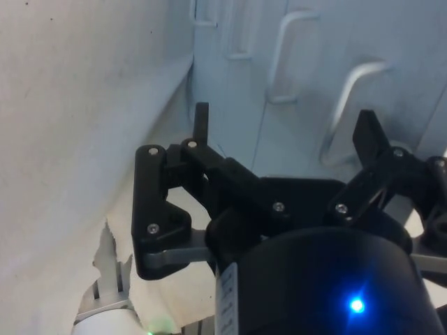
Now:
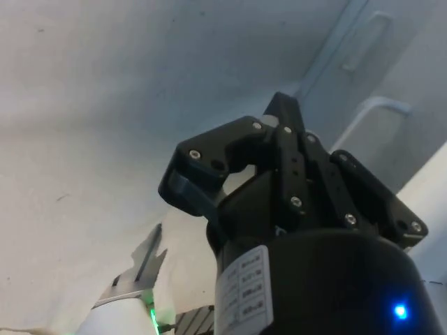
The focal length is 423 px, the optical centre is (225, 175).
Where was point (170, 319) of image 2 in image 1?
[171, 328]
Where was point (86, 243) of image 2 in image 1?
[35, 257]
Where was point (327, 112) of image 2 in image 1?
[212, 77]
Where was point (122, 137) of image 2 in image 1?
[12, 145]
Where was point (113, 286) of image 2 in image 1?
[96, 298]
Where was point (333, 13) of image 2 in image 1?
out of view
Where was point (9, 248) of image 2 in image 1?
out of view
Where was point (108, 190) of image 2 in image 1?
[29, 201]
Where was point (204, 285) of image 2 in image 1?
[205, 289]
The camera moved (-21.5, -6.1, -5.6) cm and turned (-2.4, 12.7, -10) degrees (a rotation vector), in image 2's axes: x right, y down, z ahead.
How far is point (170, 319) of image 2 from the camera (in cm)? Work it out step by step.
In image 1: (171, 328)
Lens distortion: small
With the camera's turn undone = (171, 328) rotated by (2.4, -12.7, 10) degrees = (47, 296)
Disparity in x = 47 − 170 = -123 px
Pixels from centre = 47 − 225 = -178 px
Depth = (focal length × move right − pixels from centre × move ahead) ÷ disparity = (423 × (-21.5) − (-178) × (-5.6)) ÷ (-123) = (-9094.5 − 996.8) ÷ (-123) = -10091.3 ÷ (-123) = 82.0 cm
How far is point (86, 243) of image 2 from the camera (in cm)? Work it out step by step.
In image 1: (35, 257)
Lens distortion: small
With the camera's turn undone = (35, 257) rotated by (2.4, -12.7, 10) degrees = (-103, 201)
Disparity in x = -103 − 86 = -189 px
Pixels from centre = -103 − 225 = -328 px
Depth = (focal length × move right − pixels from centre × move ahead) ÷ disparity = (423 × (-21.5) − (-328) × (-5.6)) ÷ (-189) = (-9094.5 − 1836.8) ÷ (-189) = -10931.3 ÷ (-189) = 57.8 cm
